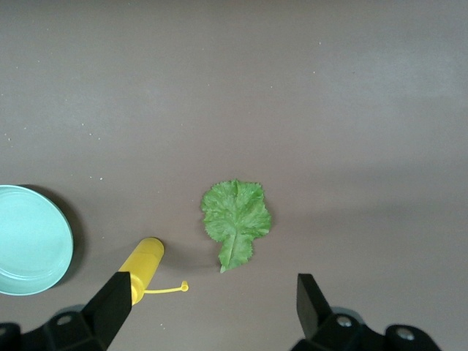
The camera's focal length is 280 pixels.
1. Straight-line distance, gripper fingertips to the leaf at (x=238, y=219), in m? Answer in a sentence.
The gap from the gripper tips to the leaf at (x=238, y=219) is around 0.331 m.
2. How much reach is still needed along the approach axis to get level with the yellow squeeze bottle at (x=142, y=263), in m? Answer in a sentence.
Along where the gripper points, the separation between its tips and the yellow squeeze bottle at (x=142, y=263) is 0.244 m.
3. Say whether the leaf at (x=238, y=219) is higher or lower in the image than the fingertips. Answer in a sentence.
In the image, the leaf at (x=238, y=219) appears higher than the fingertips.
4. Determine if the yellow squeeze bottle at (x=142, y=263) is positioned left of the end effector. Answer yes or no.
yes
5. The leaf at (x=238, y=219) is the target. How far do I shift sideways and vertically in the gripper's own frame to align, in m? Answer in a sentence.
In the end effector's frame, pointing the fingers straight at the leaf at (x=238, y=219) calls for a shift of 0.018 m to the right and 0.052 m down.
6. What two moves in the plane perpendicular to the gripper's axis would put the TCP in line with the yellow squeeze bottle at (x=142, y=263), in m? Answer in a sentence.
To line the gripper up with the yellow squeeze bottle at (x=142, y=263) in its own frame, it should move 0.125 m to the left and 0.097 m down.
